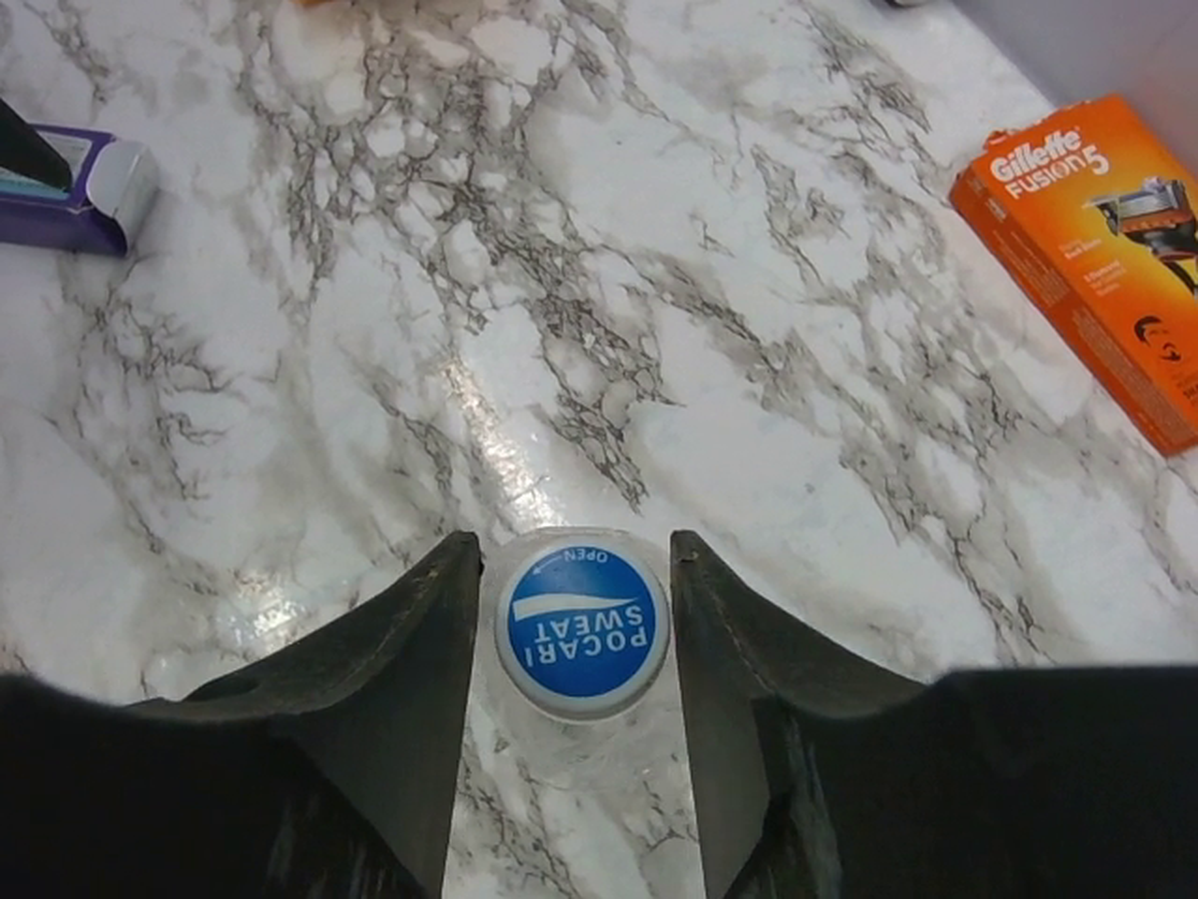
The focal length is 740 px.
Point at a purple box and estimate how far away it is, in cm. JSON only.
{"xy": [98, 216], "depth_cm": 36.0}
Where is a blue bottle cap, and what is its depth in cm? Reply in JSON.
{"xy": [601, 673], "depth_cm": 15.1}
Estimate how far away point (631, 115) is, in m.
0.42
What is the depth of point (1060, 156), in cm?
38.0
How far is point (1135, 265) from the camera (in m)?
0.36
